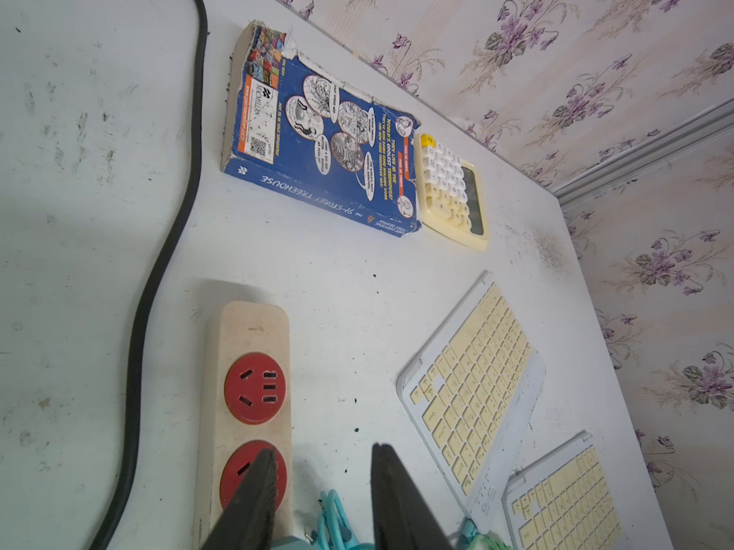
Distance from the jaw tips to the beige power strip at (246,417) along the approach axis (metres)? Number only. 0.061
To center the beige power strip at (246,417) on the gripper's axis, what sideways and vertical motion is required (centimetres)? left 4.4 / down 5.2
